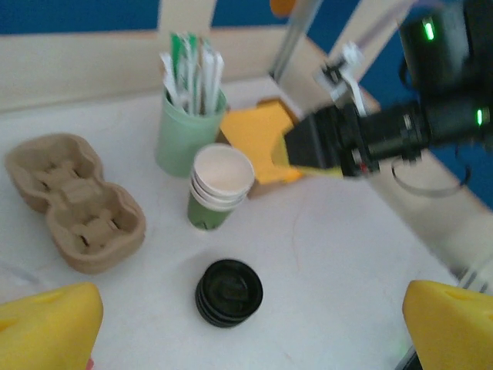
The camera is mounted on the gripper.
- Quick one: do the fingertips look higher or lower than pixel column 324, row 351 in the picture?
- Higher.
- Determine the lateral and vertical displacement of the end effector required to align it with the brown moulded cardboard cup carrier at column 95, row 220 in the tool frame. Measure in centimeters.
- 21.9 centimeters to the left, 15.8 centimeters down.
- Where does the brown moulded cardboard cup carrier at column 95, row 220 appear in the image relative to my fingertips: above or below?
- Above.
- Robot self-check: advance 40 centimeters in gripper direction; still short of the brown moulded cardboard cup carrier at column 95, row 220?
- no
